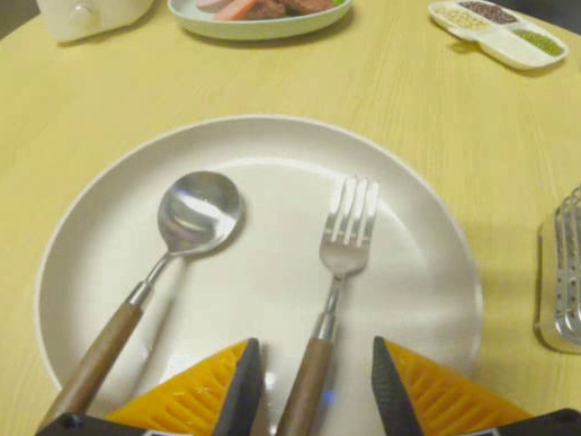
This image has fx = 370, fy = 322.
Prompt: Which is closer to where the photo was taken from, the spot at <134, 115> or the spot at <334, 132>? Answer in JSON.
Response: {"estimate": "spot at <334, 132>"}

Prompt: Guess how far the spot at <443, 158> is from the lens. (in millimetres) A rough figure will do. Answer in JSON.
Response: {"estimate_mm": 251}

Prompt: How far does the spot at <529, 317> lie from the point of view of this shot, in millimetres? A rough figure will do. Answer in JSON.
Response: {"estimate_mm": 181}

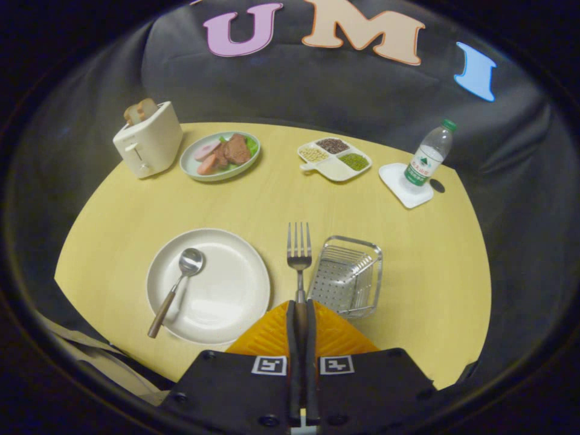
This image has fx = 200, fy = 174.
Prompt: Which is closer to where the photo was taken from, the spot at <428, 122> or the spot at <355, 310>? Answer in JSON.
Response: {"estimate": "spot at <355, 310>"}

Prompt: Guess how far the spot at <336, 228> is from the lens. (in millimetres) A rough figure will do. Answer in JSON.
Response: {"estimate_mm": 367}

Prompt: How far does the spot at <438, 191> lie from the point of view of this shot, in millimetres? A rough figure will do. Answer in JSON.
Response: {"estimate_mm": 426}

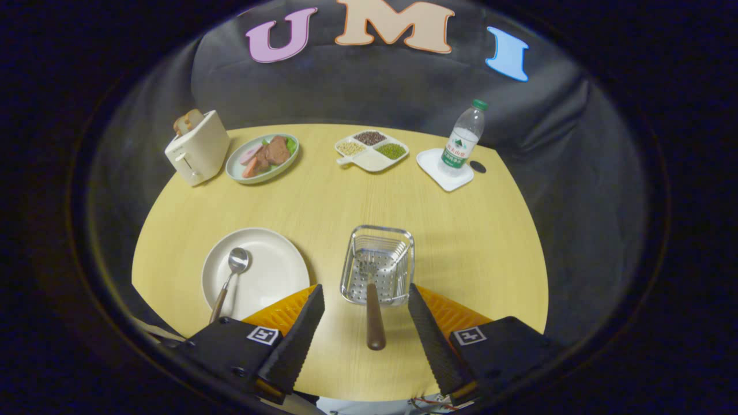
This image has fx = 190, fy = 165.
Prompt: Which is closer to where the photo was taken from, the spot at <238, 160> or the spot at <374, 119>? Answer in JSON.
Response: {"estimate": "spot at <238, 160>"}

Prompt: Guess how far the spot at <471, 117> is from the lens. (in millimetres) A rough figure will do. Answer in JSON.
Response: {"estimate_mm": 292}

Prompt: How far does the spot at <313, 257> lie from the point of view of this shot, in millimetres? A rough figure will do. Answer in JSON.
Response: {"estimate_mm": 305}

